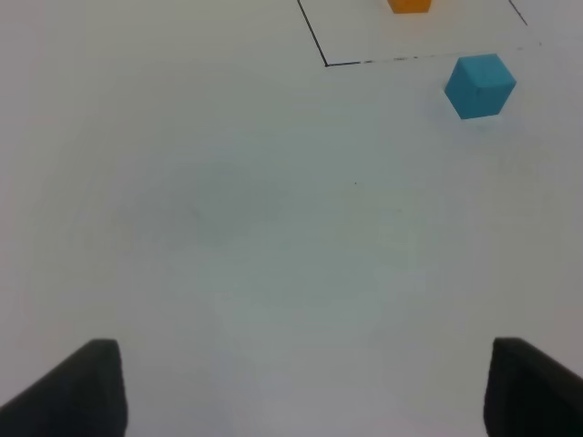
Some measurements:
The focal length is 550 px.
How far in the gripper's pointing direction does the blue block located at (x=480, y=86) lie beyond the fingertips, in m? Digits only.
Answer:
0.376
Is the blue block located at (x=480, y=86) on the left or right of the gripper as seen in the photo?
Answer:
right
